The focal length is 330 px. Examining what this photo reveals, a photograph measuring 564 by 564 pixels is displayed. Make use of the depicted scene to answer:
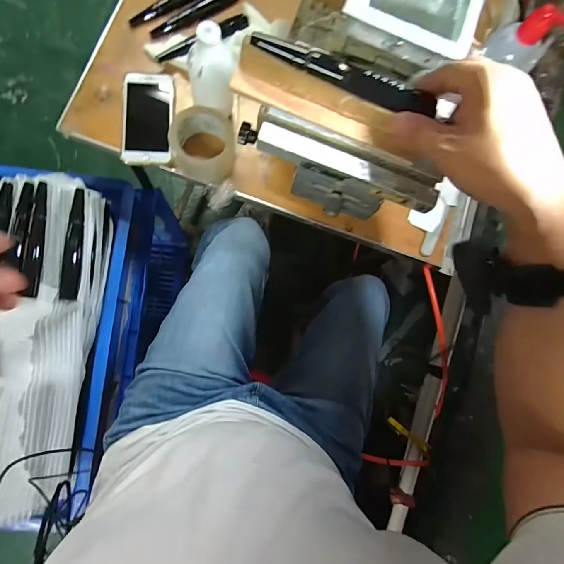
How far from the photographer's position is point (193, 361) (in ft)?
1.592

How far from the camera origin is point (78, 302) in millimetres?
508

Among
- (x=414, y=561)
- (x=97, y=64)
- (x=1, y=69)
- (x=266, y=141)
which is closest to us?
(x=414, y=561)

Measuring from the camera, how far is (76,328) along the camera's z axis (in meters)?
0.502

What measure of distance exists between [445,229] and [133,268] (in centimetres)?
61.4

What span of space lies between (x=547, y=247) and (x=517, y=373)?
4.97 inches

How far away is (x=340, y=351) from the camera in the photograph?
0.611 metres

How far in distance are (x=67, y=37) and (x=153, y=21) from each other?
3.606 ft

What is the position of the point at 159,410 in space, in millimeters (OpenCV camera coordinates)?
(-184, 193, 483)

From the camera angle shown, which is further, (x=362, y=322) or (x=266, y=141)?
(x=362, y=322)

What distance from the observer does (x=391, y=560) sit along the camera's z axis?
250mm

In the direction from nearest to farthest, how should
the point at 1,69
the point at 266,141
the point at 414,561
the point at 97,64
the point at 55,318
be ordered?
the point at 414,561 → the point at 266,141 → the point at 55,318 → the point at 97,64 → the point at 1,69

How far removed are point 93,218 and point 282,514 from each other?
20.15 inches

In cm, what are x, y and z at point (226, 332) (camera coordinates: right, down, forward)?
(-8.9, 8.0, 51.6)

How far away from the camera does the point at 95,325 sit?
563mm

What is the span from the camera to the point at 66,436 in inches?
19.20

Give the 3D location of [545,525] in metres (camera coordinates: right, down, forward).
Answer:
(0.185, 0.172, 0.235)

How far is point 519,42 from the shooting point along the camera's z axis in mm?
483

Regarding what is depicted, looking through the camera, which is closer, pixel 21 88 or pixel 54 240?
pixel 54 240

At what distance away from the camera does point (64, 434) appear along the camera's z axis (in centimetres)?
48.7

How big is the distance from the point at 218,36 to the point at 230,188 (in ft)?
0.627

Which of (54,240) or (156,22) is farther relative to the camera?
(156,22)

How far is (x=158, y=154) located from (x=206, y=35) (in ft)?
0.596
